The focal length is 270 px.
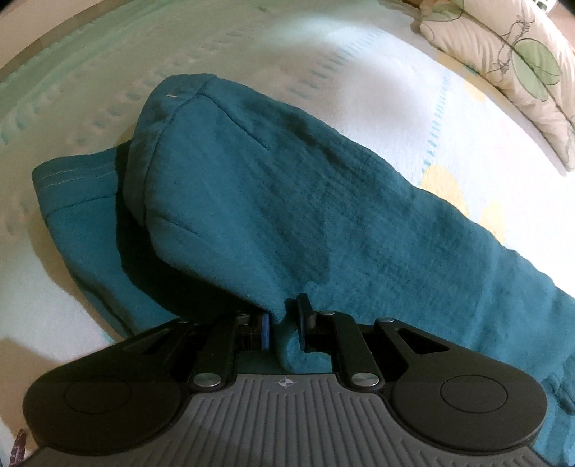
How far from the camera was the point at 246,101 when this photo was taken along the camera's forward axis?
16.9cm

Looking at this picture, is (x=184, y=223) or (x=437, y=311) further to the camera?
(x=437, y=311)

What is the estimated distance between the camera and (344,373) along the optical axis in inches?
2.47

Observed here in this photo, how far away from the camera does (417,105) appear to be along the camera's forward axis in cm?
26.6

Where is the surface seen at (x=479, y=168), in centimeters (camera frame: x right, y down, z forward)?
(23.3, -8.5, 24.5)

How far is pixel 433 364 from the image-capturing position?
62 millimetres

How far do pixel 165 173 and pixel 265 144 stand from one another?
0.224 ft

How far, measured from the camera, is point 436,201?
172 millimetres

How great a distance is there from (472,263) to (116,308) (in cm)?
24.3

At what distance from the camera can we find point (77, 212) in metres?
0.13

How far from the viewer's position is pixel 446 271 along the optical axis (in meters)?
0.16

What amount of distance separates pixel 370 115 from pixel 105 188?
238 mm

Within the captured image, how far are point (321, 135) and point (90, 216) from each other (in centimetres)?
16.2

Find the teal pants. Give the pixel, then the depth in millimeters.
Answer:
(288, 187), 162 millimeters

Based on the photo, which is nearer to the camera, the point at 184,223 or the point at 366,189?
the point at 184,223

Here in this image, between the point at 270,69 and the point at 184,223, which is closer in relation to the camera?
the point at 184,223

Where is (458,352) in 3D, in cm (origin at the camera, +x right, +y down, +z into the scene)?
(5.4, 3.4, 6.4)

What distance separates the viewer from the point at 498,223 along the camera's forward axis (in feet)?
0.71
